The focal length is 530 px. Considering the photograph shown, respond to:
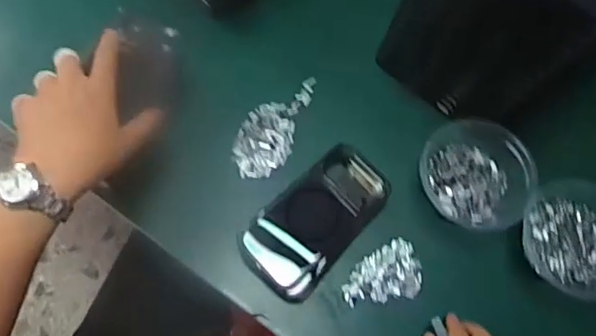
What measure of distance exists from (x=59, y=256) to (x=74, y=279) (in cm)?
7.0

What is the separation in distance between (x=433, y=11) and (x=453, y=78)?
0.08 m

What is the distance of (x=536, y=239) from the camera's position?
0.53 meters

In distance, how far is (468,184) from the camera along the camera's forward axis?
0.56 metres

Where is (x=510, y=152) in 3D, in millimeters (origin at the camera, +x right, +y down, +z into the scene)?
(209, -16, 524)

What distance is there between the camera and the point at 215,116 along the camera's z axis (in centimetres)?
62.3

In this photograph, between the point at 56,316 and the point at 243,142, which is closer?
the point at 243,142

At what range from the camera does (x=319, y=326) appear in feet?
1.69

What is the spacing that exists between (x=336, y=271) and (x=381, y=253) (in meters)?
0.05

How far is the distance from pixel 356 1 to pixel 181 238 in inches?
13.38

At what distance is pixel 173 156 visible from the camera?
0.62 m

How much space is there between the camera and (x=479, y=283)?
1.756 feet

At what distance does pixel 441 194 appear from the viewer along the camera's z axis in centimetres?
54.9

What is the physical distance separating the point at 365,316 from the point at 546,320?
0.578ft

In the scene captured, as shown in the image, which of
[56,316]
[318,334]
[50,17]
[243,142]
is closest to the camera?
[318,334]

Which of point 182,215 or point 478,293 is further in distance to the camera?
point 182,215

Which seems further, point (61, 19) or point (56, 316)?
point (61, 19)

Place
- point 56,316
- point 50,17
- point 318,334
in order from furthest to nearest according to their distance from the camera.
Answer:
point 50,17 > point 56,316 > point 318,334

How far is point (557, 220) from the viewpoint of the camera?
540 millimetres

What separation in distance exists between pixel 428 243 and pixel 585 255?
155 millimetres

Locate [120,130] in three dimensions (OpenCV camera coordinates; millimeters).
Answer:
(-147, -31, 443)

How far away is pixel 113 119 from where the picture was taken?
1.438ft

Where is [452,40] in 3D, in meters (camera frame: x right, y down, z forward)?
(0.151, -0.124, 0.519)
